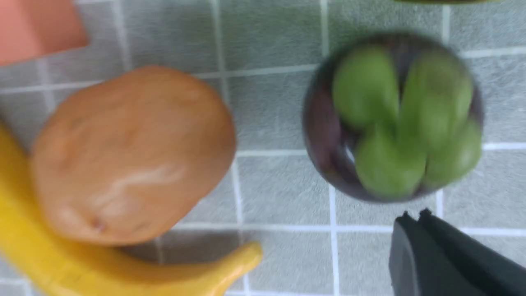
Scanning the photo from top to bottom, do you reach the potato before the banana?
Yes
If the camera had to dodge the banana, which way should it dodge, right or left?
Right
